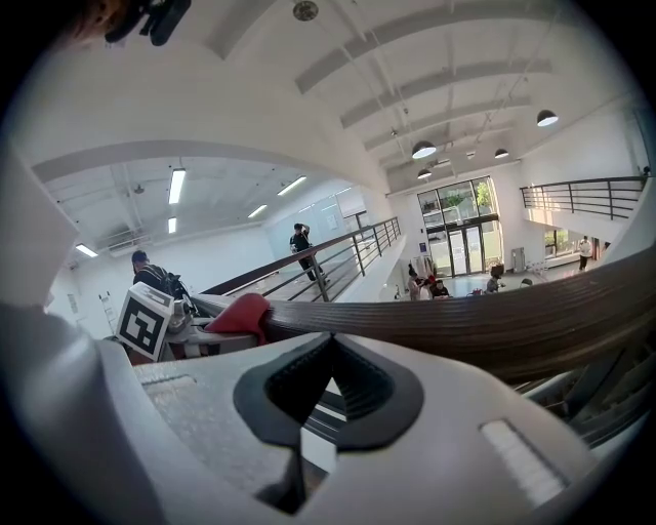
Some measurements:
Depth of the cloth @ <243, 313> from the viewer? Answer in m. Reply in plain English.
The cloth @ <243, 313> is at a depth of 0.21 m.

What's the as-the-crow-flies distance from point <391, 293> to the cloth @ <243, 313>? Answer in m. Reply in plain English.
The vector from point <391, 293> to the cloth @ <243, 313> has a length of 4.43 m.

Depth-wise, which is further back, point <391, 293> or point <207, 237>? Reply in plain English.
Seen from the camera, of point <391, 293> and point <207, 237> the further one is point <207, 237>.

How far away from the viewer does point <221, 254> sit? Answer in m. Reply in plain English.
The distance between the camera and point <221, 254> comes out to 5.31 m.

